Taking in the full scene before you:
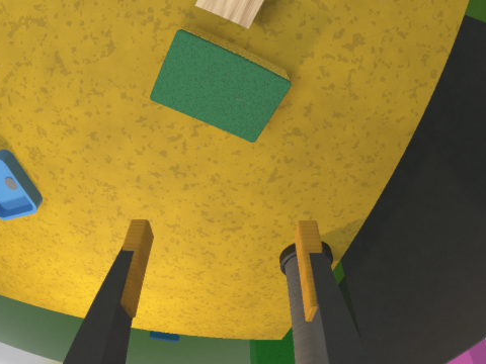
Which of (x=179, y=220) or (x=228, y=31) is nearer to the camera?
(x=228, y=31)

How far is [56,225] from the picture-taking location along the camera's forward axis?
1.445 feet

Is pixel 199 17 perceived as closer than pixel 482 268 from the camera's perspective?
Yes

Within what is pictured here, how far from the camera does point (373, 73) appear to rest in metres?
0.299

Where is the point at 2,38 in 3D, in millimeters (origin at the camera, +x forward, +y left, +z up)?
(248, 281, 167)

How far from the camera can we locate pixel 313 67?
0.973 feet

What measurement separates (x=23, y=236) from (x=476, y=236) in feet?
2.822

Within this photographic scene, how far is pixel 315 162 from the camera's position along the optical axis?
37.4 centimetres

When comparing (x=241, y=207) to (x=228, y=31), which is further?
(x=241, y=207)

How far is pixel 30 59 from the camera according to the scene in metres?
0.271

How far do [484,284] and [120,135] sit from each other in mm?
642

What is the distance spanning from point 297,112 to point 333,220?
192mm

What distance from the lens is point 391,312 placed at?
0.676 m

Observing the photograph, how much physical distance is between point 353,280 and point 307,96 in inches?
30.28

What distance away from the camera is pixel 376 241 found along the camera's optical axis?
2.658 feet

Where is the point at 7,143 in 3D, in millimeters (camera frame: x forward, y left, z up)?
(337, 333, 55)

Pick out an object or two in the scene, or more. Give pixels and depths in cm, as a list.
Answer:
- sponge (220, 83): 26.6 cm
- coin (10, 183): 37.6 cm

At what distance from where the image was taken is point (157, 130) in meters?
0.341
